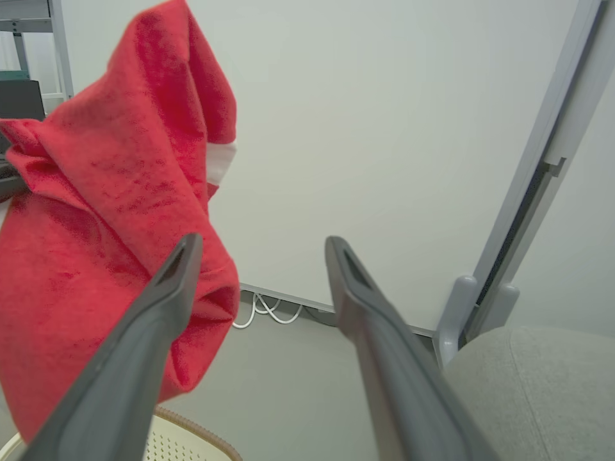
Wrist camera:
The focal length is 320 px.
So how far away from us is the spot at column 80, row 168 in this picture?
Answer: 0.11 metres
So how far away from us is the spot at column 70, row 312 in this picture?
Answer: 0.11 metres
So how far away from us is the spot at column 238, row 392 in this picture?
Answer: 0.64 metres
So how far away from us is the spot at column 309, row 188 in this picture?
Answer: 0.69 metres
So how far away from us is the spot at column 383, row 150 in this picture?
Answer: 0.63 metres
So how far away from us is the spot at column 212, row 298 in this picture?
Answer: 0.12 metres
